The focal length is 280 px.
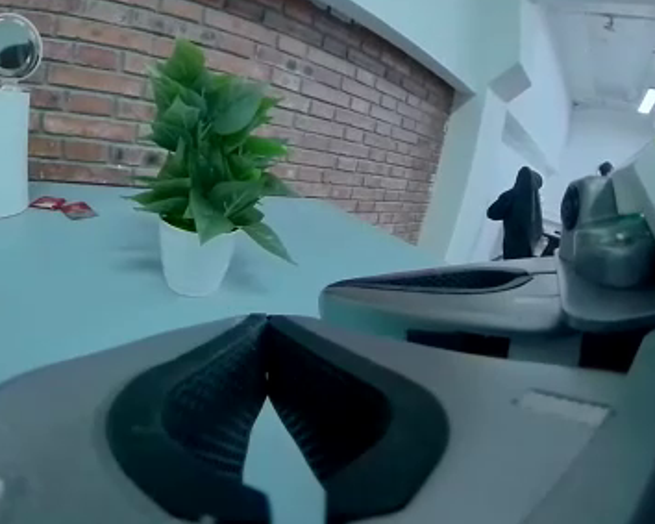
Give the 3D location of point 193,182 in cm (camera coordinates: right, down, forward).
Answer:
(-13.9, -7.9, 25.9)

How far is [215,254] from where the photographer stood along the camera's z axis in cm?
30.1

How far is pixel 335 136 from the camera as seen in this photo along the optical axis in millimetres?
946

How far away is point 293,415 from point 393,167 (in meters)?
1.288

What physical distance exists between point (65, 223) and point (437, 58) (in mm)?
1355

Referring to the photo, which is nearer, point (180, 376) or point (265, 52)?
point (180, 376)

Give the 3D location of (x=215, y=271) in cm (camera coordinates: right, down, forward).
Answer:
(-13.0, 1.5, 31.8)

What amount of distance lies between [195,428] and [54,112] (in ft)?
2.367

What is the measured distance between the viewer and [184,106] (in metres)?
0.200

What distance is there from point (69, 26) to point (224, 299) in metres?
0.675

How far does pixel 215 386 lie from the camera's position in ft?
0.261

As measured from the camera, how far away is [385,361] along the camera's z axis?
0.274ft

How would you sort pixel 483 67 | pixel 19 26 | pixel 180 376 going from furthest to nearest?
pixel 483 67 → pixel 19 26 → pixel 180 376

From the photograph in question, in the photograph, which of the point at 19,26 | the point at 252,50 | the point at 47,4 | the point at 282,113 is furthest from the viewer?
the point at 282,113

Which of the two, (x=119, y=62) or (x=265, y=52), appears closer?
(x=119, y=62)

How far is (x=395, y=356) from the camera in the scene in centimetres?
8.7

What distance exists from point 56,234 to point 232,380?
431 millimetres

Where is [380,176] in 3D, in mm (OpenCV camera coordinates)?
(244, -367, 1219)

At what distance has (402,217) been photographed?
4.887 ft

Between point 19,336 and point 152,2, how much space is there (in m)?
0.719

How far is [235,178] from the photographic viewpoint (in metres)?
0.276

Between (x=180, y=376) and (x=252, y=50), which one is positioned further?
(x=252, y=50)

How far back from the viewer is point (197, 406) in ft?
0.234
